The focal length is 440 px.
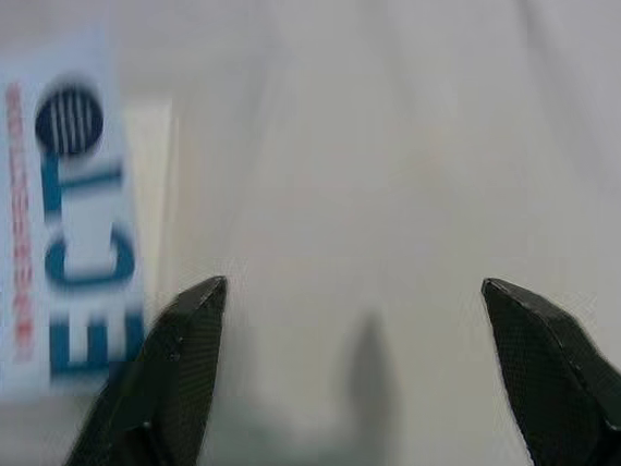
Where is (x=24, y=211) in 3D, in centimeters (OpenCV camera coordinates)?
(-11.8, -0.9, 18.2)

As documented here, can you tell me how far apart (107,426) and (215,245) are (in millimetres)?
137

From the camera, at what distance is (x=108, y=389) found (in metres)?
0.071

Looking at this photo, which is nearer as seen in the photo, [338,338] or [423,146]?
[338,338]

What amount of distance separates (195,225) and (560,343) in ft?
0.534

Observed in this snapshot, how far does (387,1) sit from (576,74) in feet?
0.427

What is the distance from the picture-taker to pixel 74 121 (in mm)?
184

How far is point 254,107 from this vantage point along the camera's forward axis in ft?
0.794

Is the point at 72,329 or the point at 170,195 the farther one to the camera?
the point at 170,195

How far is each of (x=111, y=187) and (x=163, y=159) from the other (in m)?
0.046

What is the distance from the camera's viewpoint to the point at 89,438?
2.50 inches

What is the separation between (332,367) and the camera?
0.573 ft

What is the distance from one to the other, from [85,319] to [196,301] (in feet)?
0.358

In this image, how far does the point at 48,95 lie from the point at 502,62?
0.812 ft

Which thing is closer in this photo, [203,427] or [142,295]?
[203,427]

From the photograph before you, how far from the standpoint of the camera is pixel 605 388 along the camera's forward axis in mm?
68

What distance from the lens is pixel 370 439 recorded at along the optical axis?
165 millimetres

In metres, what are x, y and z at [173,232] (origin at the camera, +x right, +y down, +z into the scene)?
(-0.063, 0.000, 0.202)

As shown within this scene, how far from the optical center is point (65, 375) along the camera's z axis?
0.568 feet

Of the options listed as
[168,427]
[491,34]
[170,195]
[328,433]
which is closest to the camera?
[168,427]

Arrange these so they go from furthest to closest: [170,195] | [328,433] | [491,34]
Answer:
1. [491,34]
2. [170,195]
3. [328,433]

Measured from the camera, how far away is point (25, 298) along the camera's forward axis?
0.178 m

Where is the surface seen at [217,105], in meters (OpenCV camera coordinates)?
(-0.052, -0.071, 0.243)
